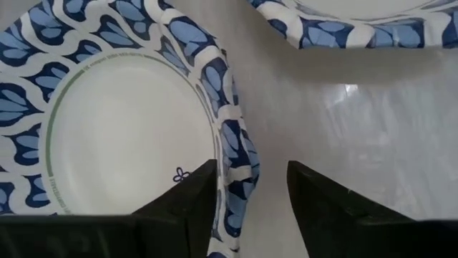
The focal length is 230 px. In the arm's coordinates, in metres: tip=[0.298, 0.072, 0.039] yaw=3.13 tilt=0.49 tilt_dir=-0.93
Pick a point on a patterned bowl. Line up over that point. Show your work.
Patterned bowl: pixel (424, 31)
Spot straight below the gripper: (252, 169)
Error right in the picture ≈ 0.066 m
Error up in the picture ≈ 0.056 m
Picture right, in the arm's axes = (cos(yaw), sin(yaw)) = (cos(3.13), sin(3.13)) = (-1.000, 0.012)
Picture up, in the arm's axes = (-sin(yaw), cos(yaw)) = (-0.012, -1.000)
Move = error right × picture right + error up × picture up = 0.066 × (-1.000, 0.012) + 0.056 × (-0.012, -1.000) = (-0.067, -0.055) m
Goal = tip + move = (0.298, 0.072) + (-0.067, -0.055) = (0.231, 0.017) m
Distance to move = √((-0.067)² + (-0.055)²) = 0.087 m
Lined up before the move (within 0.02 m)? 0.087 ≥ 0.02, so no
